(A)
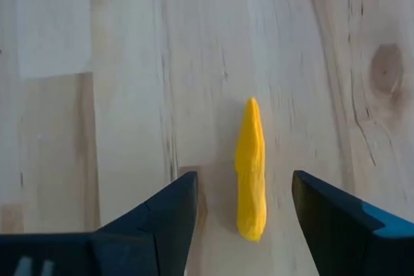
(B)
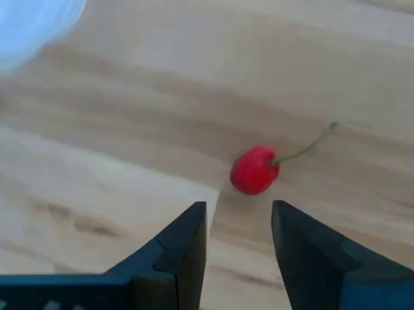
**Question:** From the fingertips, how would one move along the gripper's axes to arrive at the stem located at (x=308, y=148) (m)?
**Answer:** 0.036 to the right, then 0.013 up, then 0.041 forward

